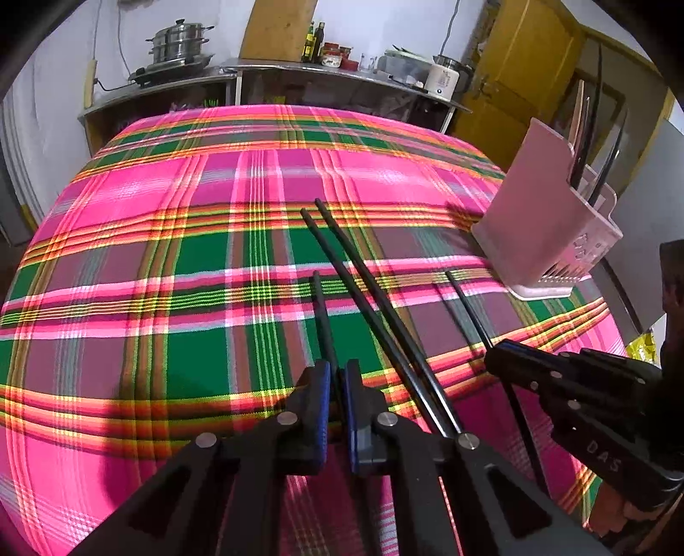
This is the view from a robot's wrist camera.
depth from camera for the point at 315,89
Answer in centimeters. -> I'd say 106.8 cm.
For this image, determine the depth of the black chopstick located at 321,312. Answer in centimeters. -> The depth is 15.1 cm.
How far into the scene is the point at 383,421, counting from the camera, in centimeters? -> Its depth is about 7.8 cm.
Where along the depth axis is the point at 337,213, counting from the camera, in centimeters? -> 20.6 cm or so.
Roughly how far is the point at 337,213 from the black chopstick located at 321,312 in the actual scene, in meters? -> roughly 0.095 m
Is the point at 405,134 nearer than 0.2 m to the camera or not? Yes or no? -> no
